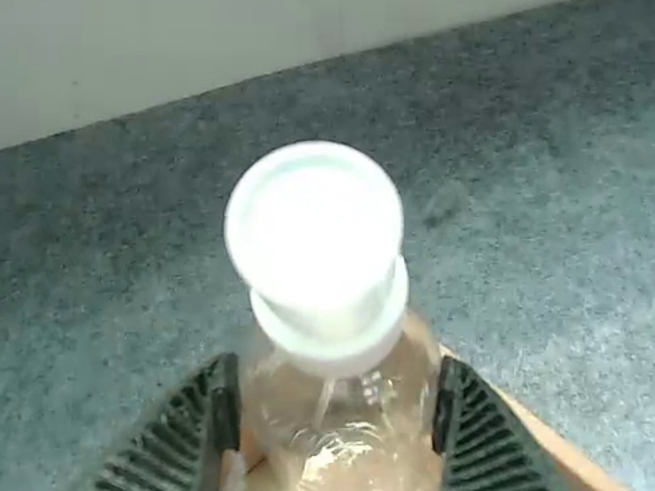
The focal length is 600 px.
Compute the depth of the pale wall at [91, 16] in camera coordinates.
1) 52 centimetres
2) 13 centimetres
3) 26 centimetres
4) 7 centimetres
3)
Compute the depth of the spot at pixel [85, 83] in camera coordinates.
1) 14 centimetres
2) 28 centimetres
2)
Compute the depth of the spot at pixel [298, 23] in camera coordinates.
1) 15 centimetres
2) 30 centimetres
2)
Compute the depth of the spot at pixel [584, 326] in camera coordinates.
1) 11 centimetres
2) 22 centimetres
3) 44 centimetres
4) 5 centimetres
2)
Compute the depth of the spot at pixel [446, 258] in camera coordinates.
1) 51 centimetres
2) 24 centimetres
2)
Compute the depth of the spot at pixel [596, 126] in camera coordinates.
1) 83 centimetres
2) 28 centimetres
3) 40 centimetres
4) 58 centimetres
2)
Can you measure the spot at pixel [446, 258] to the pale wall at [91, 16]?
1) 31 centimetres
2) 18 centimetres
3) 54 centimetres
2)
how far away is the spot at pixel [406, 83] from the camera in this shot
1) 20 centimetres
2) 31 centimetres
2)
